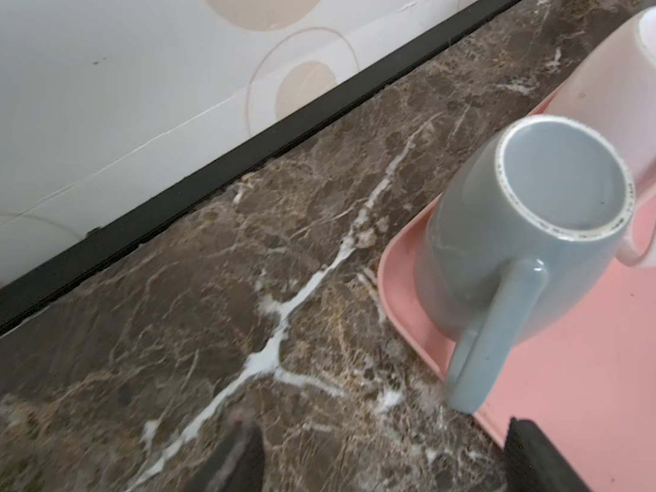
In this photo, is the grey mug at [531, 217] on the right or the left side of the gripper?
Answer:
right
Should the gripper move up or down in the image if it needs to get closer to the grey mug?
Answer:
up
